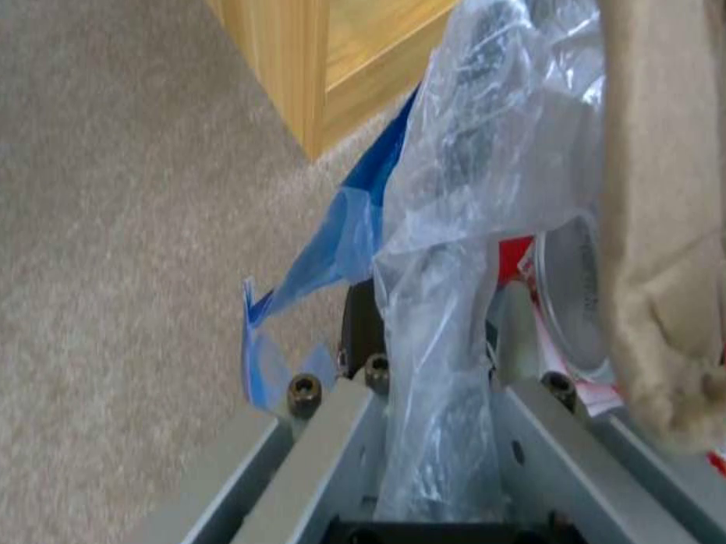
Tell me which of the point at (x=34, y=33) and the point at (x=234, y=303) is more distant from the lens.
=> The point at (x=34, y=33).
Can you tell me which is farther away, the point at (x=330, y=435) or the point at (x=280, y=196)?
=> The point at (x=280, y=196).
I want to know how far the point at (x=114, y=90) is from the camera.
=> 495 millimetres.
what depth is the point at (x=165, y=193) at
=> 463 millimetres.
